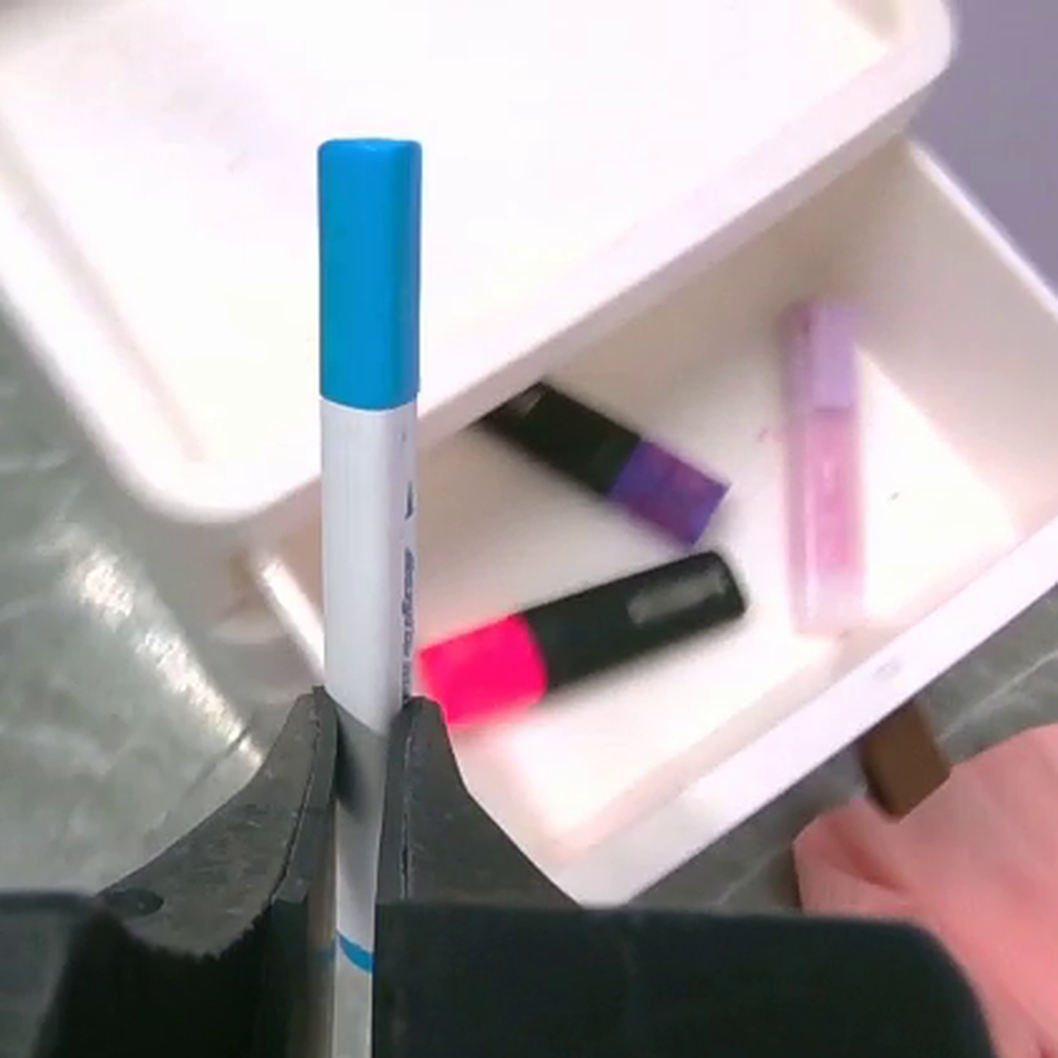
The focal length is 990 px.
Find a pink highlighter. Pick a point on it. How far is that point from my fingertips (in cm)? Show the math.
Where the fingertips would meet: pixel (370, 720), depth ~ 14.9 cm
Pink highlighter: pixel (820, 327), depth ~ 33.8 cm
Forward = object depth - fingertip depth = 33.8 - 14.9 = 18.9 cm
Right of the fingertips ~ 14.8 cm
Down from the fingertips ~ -11.1 cm
Distance = sqrt(forward**2 + right**2 + down**2) = sqrt(18.9**2 + 14.8**2 + (-11.1)**2) = 26.4 cm
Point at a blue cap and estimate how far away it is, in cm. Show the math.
Location: (368, 174)
Edge pixels: (369, 139), (369, 408)
Size in the image = 408 - 139 = 269 px
Actual size ~ 2.8 cm
Distance from the camera = focal length * actual size / size in the image = 990 * 2.8 / 269 = 10.3 cm
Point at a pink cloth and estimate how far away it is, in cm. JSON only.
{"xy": [1044, 865], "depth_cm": 43.7}
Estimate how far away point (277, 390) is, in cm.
24.5
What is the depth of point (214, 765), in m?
0.45
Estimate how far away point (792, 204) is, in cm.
27.8
